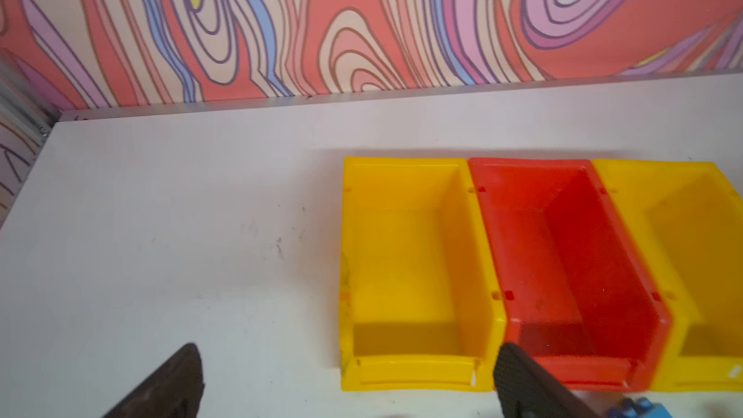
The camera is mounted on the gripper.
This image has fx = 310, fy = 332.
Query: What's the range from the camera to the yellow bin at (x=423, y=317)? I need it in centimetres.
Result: 29.3
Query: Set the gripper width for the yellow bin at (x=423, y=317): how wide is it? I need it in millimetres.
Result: 119
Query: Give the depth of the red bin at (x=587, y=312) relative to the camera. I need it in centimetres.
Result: 28.6
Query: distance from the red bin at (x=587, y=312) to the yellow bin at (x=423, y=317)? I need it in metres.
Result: 0.152
